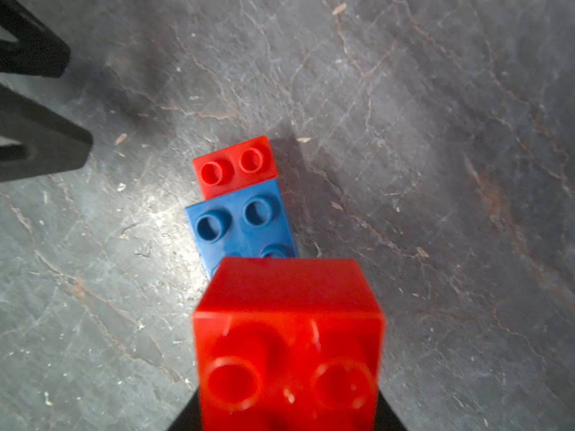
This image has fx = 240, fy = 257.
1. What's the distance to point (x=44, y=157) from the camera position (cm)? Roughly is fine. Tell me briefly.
I'd say 8 cm.
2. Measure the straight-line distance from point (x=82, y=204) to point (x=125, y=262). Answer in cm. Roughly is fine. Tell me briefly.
Roughly 3 cm.
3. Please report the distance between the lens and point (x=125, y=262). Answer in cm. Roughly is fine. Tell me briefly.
The camera is 12 cm from point (x=125, y=262).
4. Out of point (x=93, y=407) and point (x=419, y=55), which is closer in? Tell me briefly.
I'd say point (x=419, y=55).
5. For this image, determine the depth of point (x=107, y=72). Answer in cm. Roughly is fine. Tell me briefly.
About 11 cm from the camera.
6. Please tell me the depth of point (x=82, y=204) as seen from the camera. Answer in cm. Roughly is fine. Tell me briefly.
12 cm or so.
